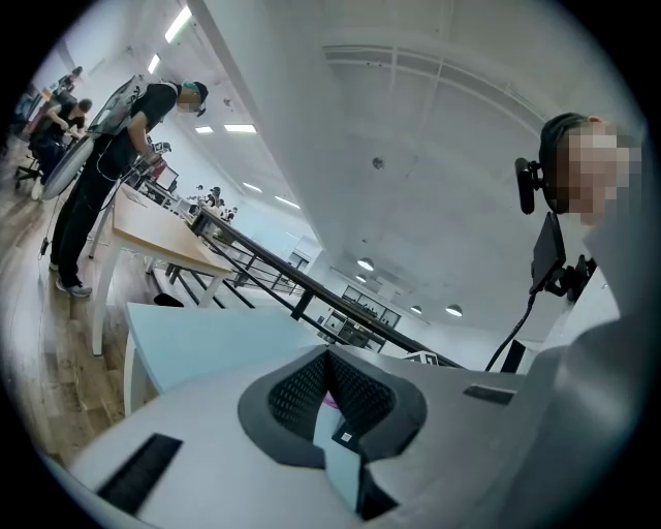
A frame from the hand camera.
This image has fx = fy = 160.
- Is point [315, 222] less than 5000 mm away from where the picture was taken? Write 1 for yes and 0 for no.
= 1
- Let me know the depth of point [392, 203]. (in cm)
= 325.6
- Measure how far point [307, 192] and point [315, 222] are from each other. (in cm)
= 126.1
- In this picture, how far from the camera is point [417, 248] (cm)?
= 402.8
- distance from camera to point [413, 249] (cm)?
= 417.7
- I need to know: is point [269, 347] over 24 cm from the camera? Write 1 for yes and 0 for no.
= 1
